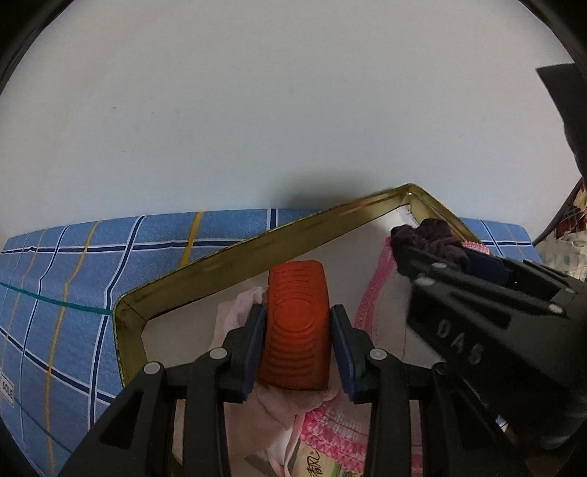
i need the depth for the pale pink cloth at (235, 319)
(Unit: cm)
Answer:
11.2
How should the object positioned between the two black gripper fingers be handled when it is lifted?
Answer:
It should be gripped firmly by its sides and lifted straight up, so that it does not catch on the fabric around it.
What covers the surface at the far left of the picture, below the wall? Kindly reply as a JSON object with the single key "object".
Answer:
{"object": "blue fabric with white, dark and yellow stripes"}
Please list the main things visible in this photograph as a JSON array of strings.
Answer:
["orange-red ribbed block", "black gripper", "open box with a gold-coloured rim", "pale pink cloth", "cloth with bright pink trim", "blue fabric with striped pattern", "plain pale wall"]
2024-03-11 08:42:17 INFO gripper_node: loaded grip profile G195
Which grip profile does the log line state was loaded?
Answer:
Grip profile G195.
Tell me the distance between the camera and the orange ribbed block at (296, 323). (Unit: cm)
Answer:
10.3
